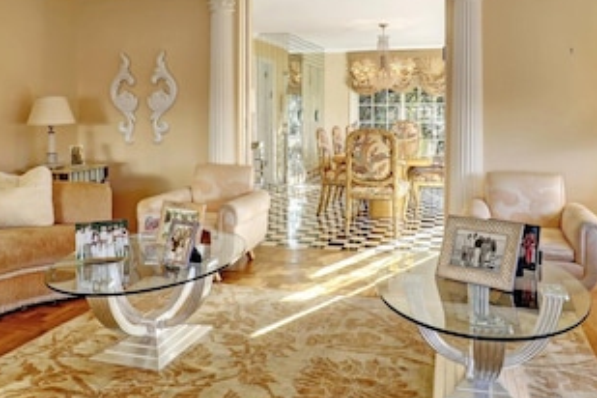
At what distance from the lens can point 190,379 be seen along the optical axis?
8.95 feet

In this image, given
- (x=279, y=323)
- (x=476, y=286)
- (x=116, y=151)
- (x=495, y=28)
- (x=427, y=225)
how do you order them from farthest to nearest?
(x=427, y=225) > (x=116, y=151) > (x=495, y=28) > (x=279, y=323) > (x=476, y=286)

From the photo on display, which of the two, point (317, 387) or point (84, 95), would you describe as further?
point (84, 95)

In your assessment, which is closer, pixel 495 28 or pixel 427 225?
pixel 495 28

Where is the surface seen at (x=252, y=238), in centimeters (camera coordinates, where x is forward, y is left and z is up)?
(454, 37, -29)

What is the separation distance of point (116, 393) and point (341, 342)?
1175 mm

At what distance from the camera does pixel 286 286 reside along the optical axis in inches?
163

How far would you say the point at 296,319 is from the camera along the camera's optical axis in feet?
11.5

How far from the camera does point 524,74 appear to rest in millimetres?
4509

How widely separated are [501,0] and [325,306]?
283 centimetres

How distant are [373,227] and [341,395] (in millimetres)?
3750

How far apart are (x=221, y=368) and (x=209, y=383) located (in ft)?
0.51

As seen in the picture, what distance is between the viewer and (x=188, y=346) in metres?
3.04

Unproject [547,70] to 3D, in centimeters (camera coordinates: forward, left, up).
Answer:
(447, -200, 105)

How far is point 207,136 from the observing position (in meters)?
5.16

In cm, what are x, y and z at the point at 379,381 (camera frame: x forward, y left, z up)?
(274, -37, -82)

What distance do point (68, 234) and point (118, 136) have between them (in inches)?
69.8

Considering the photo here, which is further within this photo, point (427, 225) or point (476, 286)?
point (427, 225)

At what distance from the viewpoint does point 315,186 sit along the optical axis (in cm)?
950

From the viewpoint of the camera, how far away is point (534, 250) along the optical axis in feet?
8.17

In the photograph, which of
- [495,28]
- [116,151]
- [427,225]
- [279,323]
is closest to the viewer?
[279,323]

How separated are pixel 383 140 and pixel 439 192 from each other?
11.5ft

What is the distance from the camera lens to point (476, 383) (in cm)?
256
